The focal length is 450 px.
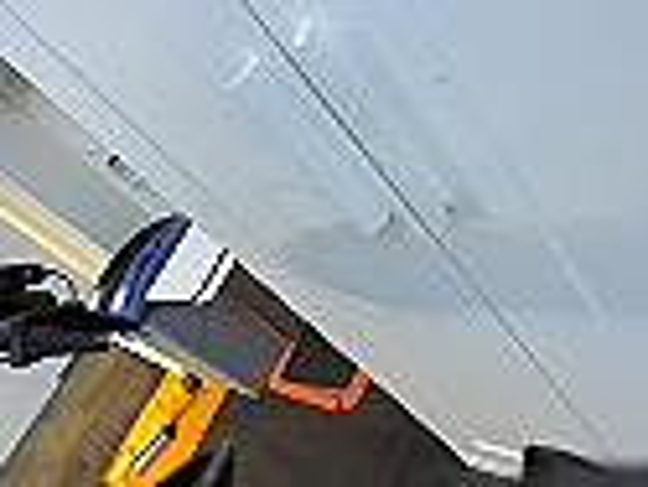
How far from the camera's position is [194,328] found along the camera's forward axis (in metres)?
1.644

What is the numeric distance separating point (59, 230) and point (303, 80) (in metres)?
1.857

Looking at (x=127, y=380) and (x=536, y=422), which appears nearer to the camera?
(x=536, y=422)

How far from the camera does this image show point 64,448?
2.609 metres

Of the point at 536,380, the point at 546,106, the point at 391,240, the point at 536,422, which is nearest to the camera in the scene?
the point at 546,106

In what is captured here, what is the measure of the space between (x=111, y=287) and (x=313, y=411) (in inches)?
35.63

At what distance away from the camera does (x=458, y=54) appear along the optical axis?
0.307 m

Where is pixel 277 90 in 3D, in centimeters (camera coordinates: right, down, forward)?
(-4.1, -13.3, 39.2)

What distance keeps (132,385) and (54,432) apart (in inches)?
28.76

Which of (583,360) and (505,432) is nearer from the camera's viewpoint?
(583,360)

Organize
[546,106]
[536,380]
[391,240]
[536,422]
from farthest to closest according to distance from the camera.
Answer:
[536,422] → [536,380] → [391,240] → [546,106]

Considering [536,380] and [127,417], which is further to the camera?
[127,417]

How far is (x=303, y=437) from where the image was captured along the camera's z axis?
155.3 centimetres

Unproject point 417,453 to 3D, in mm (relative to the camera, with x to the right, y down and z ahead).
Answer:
(258, 582, 1262)

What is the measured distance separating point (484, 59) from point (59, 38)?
1.442 feet

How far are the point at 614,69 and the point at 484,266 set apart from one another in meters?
0.246

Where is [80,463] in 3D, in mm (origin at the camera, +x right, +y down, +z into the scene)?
(-1335, 1209, 2386)

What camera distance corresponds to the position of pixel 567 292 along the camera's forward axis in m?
0.453

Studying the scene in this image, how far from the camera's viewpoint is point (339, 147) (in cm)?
42.2

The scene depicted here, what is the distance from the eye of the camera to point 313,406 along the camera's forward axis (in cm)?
161.3

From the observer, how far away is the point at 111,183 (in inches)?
75.06

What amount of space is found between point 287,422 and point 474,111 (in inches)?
60.14

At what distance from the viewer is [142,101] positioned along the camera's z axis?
506mm
